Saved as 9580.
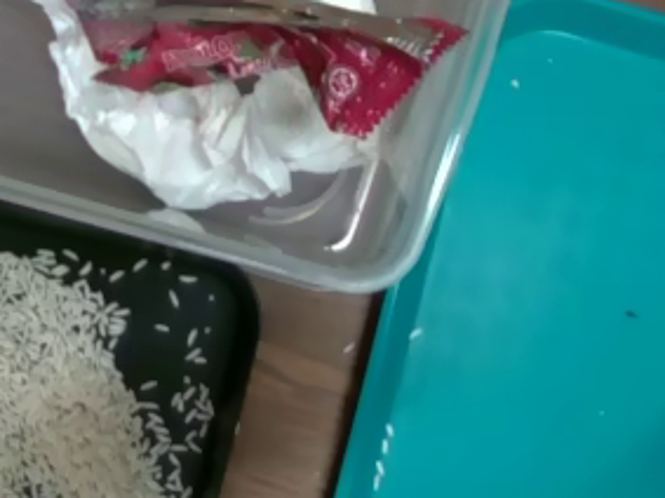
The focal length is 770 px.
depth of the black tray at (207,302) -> approx. 12.3 inches
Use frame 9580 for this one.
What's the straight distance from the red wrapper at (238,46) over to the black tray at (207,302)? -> approx. 4.2 inches
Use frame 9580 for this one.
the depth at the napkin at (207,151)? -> approx. 11.4 inches
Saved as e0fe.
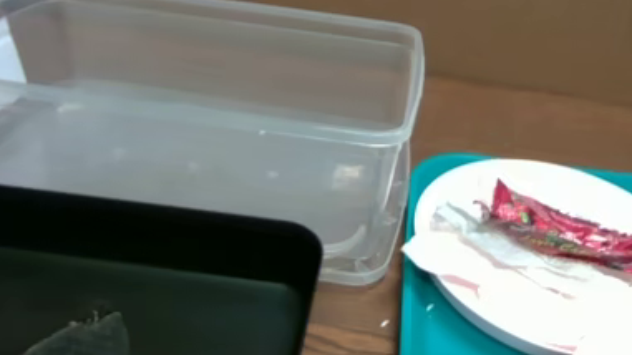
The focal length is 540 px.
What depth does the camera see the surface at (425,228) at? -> approx. 13.4 inches
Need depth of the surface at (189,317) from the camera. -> approx. 12.1 inches
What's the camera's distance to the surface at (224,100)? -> approx. 19.1 inches
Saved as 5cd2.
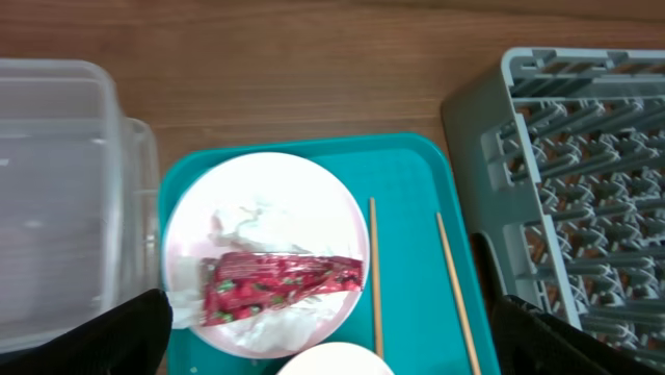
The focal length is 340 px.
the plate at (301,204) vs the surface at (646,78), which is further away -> the surface at (646,78)
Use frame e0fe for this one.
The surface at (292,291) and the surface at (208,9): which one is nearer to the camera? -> the surface at (292,291)
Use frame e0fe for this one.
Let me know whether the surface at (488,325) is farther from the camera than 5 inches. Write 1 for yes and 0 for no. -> 1
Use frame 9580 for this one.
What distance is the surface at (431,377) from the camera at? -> approx. 12.6 inches
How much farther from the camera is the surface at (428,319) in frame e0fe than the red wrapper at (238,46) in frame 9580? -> 2.1 inches
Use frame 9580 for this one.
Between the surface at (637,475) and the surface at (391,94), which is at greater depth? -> the surface at (637,475)
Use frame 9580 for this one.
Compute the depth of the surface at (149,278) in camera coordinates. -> approx. 12.2 inches
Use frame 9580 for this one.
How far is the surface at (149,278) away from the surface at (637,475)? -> approx. 8.8 inches
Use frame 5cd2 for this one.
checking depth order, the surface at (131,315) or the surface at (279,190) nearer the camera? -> the surface at (131,315)
